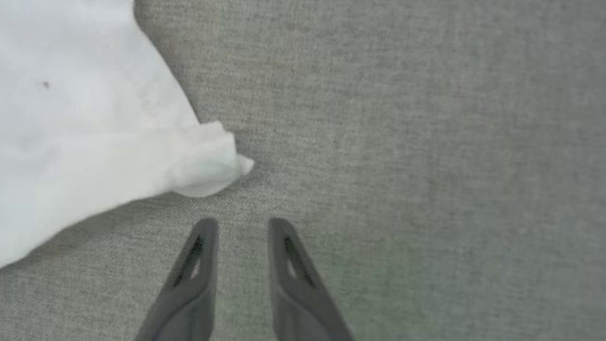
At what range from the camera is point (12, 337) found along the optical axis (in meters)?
0.13

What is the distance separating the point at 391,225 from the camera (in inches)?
5.43

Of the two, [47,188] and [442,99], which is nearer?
[47,188]

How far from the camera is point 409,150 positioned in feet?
0.47

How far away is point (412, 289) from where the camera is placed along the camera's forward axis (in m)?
0.13

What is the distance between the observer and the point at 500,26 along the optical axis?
0.15 meters

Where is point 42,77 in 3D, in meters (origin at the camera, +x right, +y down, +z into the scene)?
(-0.088, -0.032, 0.122)

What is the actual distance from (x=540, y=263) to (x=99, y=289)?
155 millimetres

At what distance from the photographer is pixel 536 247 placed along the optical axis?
5.48 inches

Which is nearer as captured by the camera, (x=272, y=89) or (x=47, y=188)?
(x=47, y=188)

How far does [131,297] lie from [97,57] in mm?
85

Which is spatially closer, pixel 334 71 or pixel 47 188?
pixel 47 188

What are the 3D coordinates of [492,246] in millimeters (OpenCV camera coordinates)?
(62, 26, 138)

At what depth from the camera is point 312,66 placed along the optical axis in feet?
0.48

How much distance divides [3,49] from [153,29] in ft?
0.17

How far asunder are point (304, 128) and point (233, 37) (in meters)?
0.04

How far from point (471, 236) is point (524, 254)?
0.02 meters

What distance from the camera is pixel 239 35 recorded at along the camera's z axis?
5.72 inches

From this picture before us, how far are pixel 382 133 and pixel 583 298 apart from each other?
0.09 metres

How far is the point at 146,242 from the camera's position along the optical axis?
133mm

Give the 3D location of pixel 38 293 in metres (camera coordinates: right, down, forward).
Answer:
(-0.101, 0.047, 0.131)
